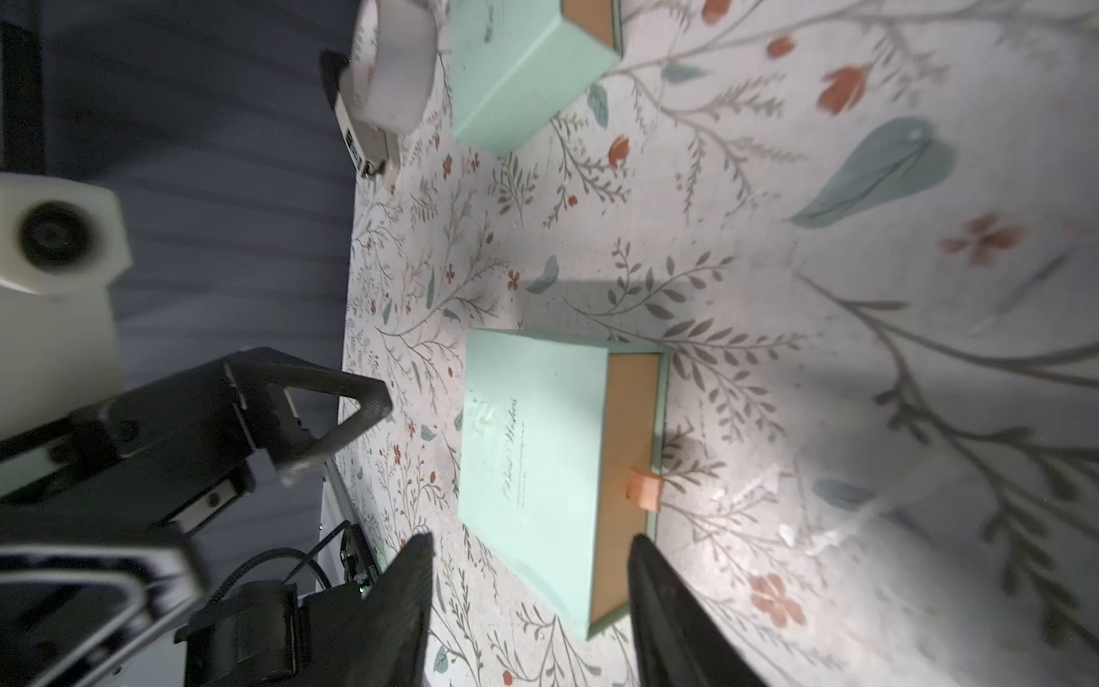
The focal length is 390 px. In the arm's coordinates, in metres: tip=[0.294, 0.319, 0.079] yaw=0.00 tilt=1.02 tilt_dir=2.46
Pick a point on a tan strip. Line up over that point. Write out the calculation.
Tan strip: pixel (631, 427)
Spot straight below the gripper: (687, 503)
Gap right in the picture ≈ -0.008 m
Gap up in the picture ≈ 0.026 m
Picture right, in the arm's axes = (cos(yaw), sin(yaw)) = (cos(0.00), sin(0.00)) = (1.000, 0.000)
Picture up, in the arm's axes = (-sin(yaw), cos(yaw)) = (0.000, 1.000)
Move = gap right × picture right + gap up × picture up = -0.008 × (1.000, 0.000) + 0.026 × (0.000, 1.000) = (-0.008, 0.026) m
Goal = tip + move = (0.294, 0.319) + (-0.008, 0.026) = (0.286, 0.345) m
Length of the move = √((-0.008)² + 0.026²) = 0.027 m
Already lined up (within 0.02 m)? 0.027 ≥ 0.02, so no
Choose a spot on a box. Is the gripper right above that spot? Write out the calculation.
Box: pixel (530, 452)
Spot straight below the gripper: (687, 503)
Gap right in the picture ≈ -0.044 m
Gap up in the picture ≈ 0.015 m
Picture right, in the arm's axes = (cos(yaw), sin(yaw)) = (cos(0.00), sin(0.00)) = (1.000, 0.000)
Picture up, in the arm's axes = (-sin(yaw), cos(yaw)) = (0.000, 1.000)
Move = gap right × picture right + gap up × picture up = -0.044 × (1.000, 0.000) + 0.015 × (0.000, 1.000) = (-0.044, 0.015) m
Goal = tip + move = (0.294, 0.319) + (-0.044, 0.015) = (0.250, 0.334) m
Length of the move = √((-0.044)² + 0.015²) = 0.046 m
Lined up (within 0.02 m)? 0.046 ≥ 0.02, so no
